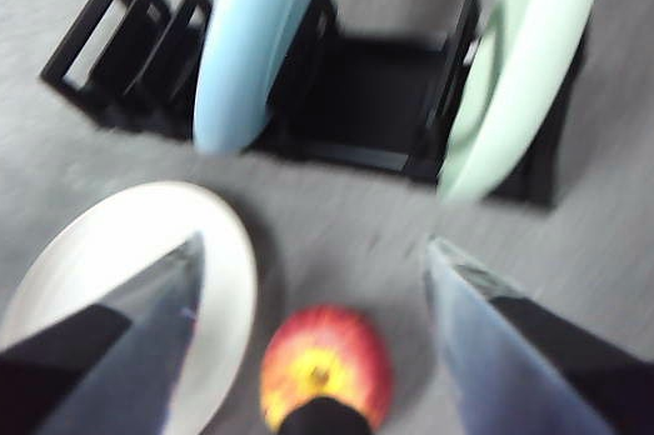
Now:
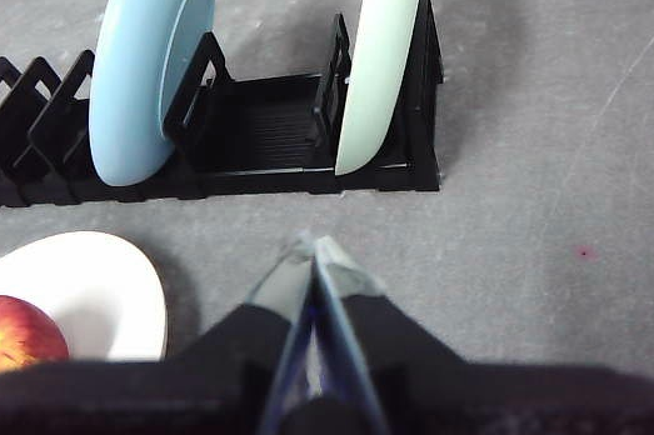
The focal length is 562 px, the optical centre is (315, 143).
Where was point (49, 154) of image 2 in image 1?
[157, 95]
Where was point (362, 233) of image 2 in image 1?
[458, 244]
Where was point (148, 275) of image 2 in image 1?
[242, 247]
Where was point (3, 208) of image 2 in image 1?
[114, 129]
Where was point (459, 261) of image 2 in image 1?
[559, 305]
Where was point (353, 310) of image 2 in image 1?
on the gripper
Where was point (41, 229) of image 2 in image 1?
[150, 163]
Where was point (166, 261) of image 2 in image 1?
[260, 228]
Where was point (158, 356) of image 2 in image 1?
[246, 334]
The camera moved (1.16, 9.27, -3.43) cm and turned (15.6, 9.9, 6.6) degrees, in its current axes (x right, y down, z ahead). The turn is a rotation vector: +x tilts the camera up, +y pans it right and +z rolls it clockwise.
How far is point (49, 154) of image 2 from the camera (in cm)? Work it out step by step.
Match in image 1: (157, 95)
Lens distortion: small
With the camera's turn undone = (157, 95) rotated by (-15.6, -9.9, -6.6) degrees = (45, 278)
Parallax in y = 278 - 154 = 124 px
Pixels from centre = 278 - 143 = 135 px
Depth = (focal length × move down - pixels from centre × move ahead) / parallax = (562 × 9.27 - 135 × (-3.43)) / 124 = (5209.74 - (-463.05)) / 124 = 5672.79 / 124 = 45.7 cm
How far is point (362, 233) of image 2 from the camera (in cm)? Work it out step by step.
Match in image 1: (458, 244)
Lens distortion: small
With the camera's turn undone = (458, 244) rotated by (-15.6, -9.9, -6.6) degrees = (386, 395)
Parallax in y = 395 - 233 = 162 px
Pixels from centre = 395 - 143 = 252 px
Depth = (focal length × move down - pixels from centre × move ahead) / parallax = (562 × 9.27 - 252 × (-3.43)) / 162 = (5209.74 - (-864.36)) / 162 = 6074.1 / 162 = 37.5 cm
